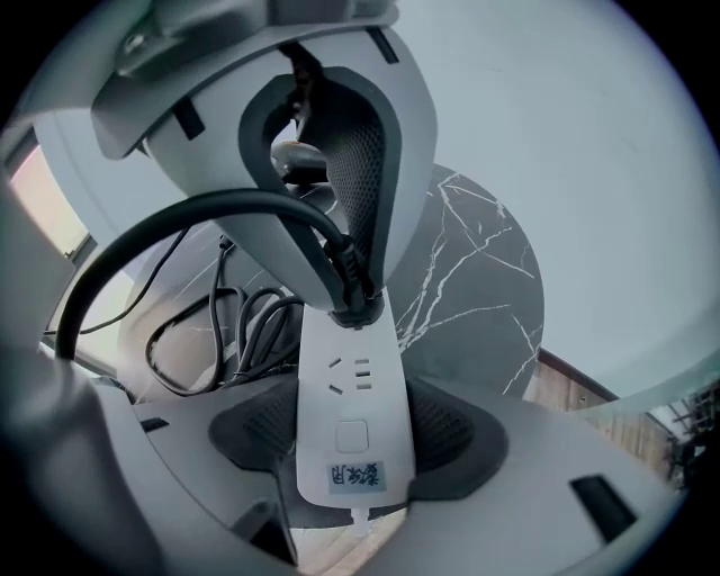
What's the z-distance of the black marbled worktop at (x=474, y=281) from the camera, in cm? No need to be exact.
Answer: around 14 cm
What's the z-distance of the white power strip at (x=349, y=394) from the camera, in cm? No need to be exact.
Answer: around 6 cm
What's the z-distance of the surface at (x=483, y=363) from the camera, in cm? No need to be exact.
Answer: around 10 cm
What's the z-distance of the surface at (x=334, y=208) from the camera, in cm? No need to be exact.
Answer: around 22 cm
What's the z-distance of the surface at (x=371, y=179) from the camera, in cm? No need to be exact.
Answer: around 7 cm
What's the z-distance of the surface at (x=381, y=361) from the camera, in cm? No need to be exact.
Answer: around 7 cm
